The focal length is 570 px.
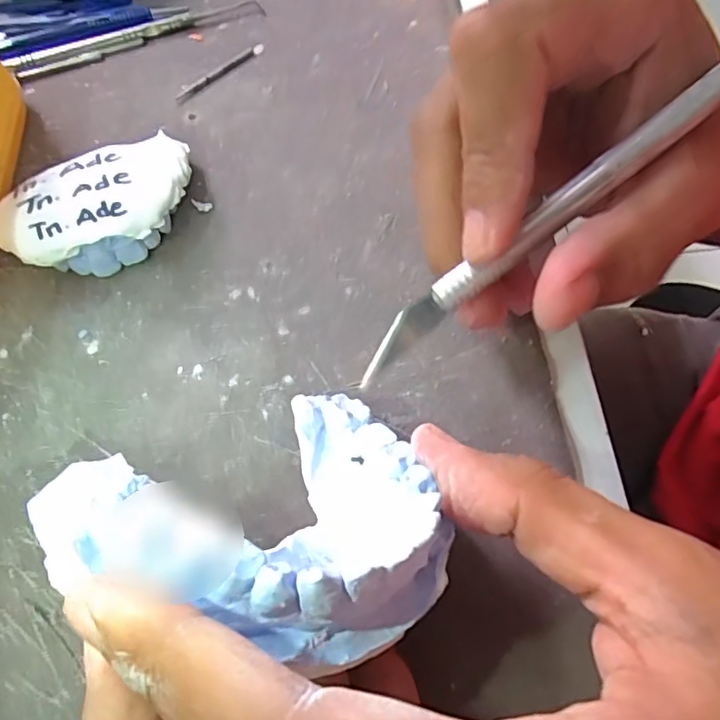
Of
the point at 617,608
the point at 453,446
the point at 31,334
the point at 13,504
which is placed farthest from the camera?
the point at 31,334

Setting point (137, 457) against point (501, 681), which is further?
point (137, 457)

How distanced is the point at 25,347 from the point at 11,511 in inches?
2.14

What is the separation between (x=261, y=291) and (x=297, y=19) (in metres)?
0.15

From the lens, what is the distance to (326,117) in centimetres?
22.4

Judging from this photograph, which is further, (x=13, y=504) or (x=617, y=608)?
(x=13, y=504)

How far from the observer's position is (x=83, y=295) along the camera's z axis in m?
0.19

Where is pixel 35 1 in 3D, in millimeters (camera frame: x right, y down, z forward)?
(-145, -160, 256)

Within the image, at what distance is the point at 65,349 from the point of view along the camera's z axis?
18.2 centimetres

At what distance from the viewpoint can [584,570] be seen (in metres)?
0.11

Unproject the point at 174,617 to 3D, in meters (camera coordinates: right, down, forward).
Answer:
(-0.027, 0.037, 0.082)

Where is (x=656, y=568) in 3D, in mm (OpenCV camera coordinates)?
(52, 37, 100)

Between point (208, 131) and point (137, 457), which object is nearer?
point (137, 457)

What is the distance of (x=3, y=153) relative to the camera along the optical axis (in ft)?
0.70

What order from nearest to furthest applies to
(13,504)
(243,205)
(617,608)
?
(617,608)
(13,504)
(243,205)

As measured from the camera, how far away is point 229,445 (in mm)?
162

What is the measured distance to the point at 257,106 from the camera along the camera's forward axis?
22.8 cm

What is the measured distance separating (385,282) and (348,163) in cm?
5.7

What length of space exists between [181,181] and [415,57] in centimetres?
11.4

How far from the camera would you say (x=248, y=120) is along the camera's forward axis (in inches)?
8.81

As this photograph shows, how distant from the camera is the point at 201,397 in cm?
17.0

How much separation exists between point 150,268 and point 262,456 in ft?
0.26

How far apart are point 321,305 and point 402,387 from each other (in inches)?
1.54
